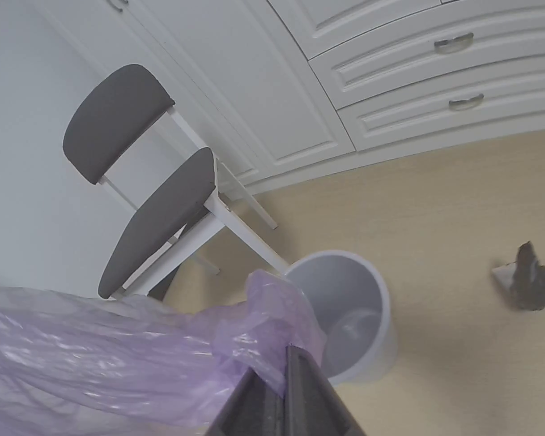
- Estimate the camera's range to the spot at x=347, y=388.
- Close to 423 millimeters.
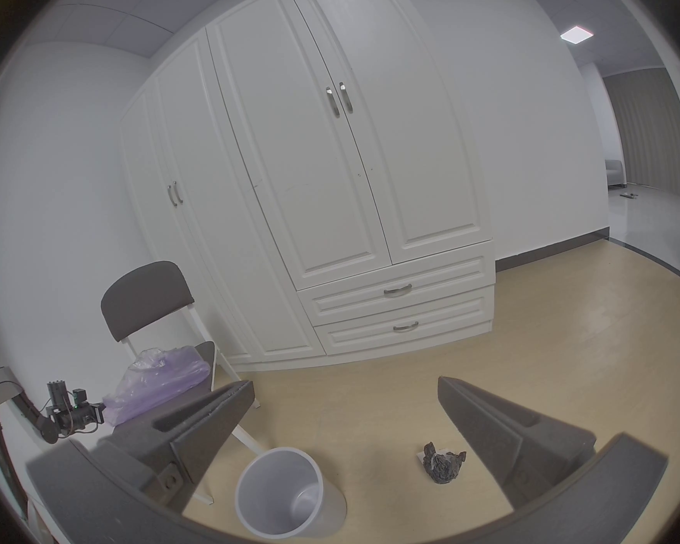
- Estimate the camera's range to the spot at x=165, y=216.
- Close to 782 millimeters.
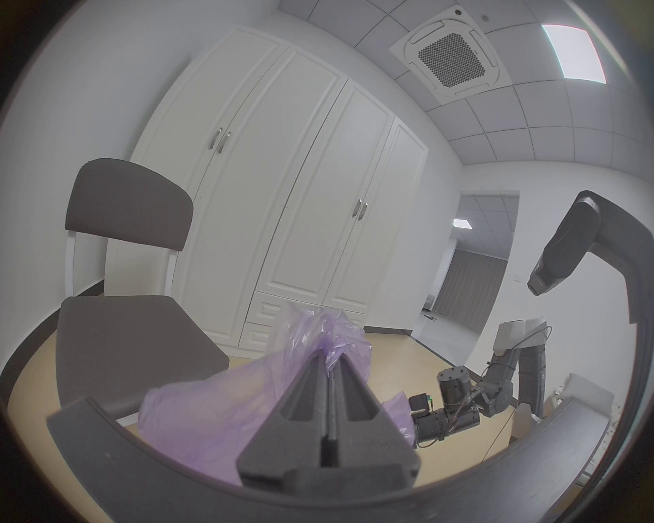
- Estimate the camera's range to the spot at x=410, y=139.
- Close to 1019 millimeters.
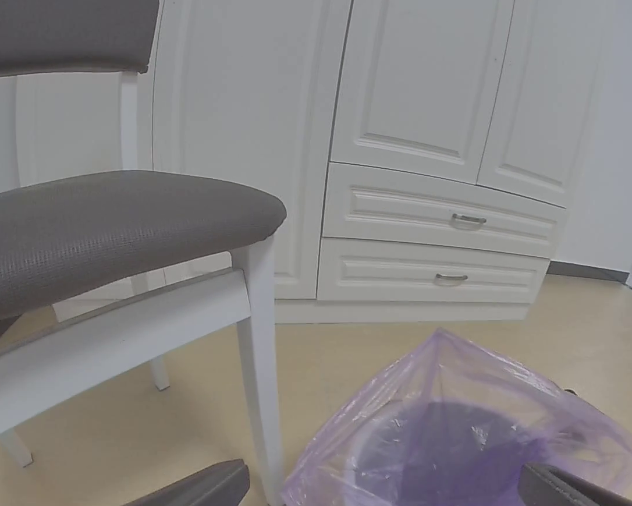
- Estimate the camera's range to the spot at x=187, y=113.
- Close to 646 millimeters.
